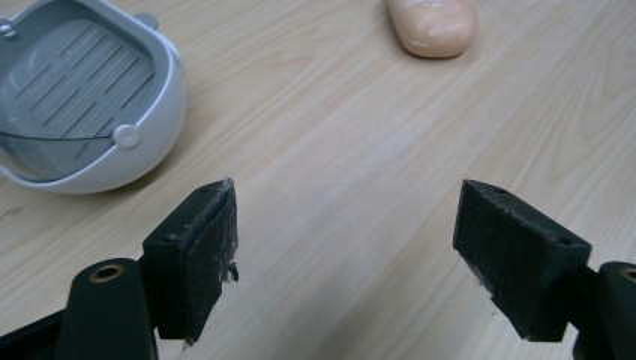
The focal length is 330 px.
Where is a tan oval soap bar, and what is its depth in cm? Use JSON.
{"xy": [435, 24], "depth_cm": 21.2}
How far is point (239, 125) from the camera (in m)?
0.193
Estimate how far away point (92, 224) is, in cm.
16.0
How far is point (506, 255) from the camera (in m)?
0.077
